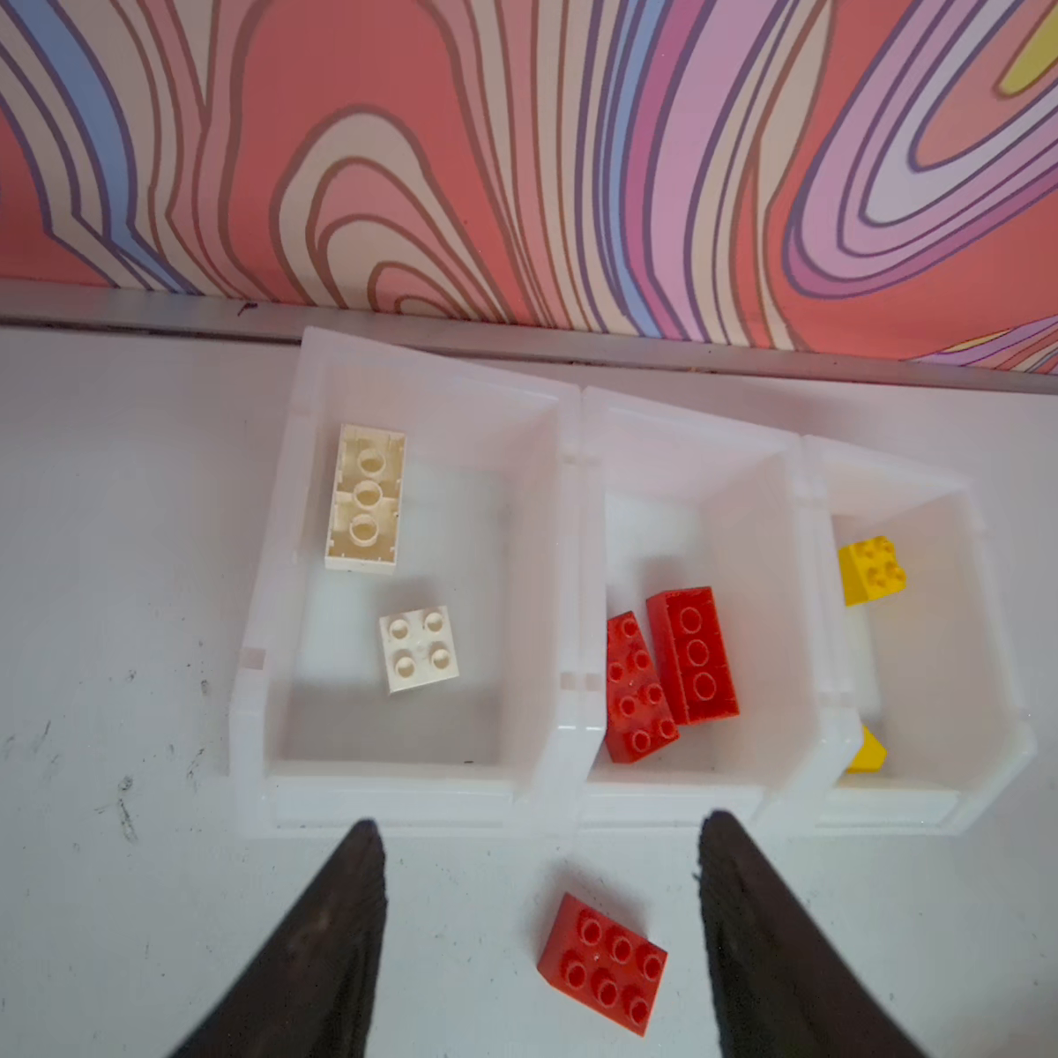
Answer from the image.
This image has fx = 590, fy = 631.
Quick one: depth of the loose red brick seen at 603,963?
About 25.7cm from the camera.
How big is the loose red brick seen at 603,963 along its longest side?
It comes to about 5.2cm.
